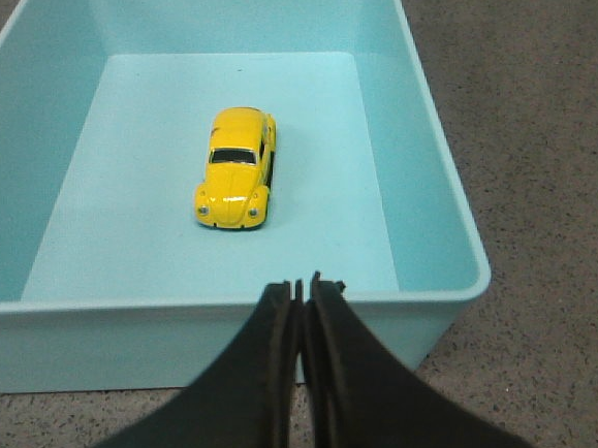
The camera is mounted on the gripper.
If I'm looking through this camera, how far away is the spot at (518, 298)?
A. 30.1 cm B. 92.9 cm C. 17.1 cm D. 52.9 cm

A.

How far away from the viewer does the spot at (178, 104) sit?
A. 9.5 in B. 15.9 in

B.

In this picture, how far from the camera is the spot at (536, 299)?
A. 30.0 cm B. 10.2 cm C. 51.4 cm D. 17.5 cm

A.

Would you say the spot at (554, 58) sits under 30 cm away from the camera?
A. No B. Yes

A.

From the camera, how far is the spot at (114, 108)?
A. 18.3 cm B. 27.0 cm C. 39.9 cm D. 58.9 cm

C.

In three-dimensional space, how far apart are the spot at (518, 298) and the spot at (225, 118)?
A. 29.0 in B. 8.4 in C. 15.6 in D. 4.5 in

B.

